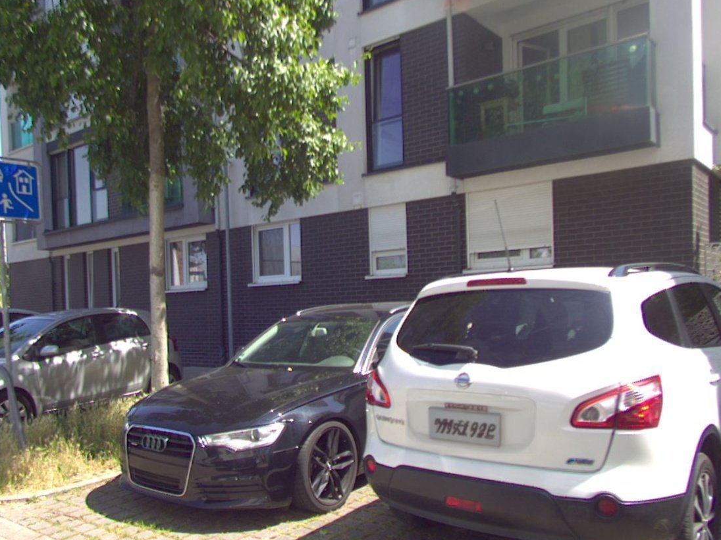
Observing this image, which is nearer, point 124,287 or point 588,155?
point 588,155

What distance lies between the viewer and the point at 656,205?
942 centimetres

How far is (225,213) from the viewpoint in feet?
46.8

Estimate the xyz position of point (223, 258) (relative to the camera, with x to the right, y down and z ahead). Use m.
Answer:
(-3.05, -0.25, 14.40)

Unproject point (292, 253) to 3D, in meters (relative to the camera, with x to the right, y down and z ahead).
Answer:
(-1.42, -0.33, 13.55)

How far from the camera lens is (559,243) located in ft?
33.3

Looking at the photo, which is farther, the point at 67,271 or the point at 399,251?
the point at 67,271

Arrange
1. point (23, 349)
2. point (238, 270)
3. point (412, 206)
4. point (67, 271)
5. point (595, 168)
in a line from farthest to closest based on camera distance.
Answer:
1. point (67, 271)
2. point (238, 270)
3. point (412, 206)
4. point (595, 168)
5. point (23, 349)

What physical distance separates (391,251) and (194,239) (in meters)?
5.50

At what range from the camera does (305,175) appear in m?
8.04

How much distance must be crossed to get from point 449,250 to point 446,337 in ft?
25.4

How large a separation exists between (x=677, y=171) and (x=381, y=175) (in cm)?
464

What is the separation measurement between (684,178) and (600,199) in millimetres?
1044

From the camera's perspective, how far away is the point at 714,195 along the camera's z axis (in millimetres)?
10310

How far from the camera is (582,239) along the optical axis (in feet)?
32.7

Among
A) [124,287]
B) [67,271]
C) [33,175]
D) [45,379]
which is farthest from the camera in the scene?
[67,271]

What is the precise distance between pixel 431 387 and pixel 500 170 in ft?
25.4

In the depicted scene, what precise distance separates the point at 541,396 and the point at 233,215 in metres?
11.7

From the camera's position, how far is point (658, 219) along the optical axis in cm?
941

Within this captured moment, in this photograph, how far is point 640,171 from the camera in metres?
9.54

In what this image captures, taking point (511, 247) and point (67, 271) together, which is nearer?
point (511, 247)

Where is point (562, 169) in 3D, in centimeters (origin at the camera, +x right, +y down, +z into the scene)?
(291, -141, 1013)

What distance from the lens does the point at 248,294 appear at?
13.9 meters
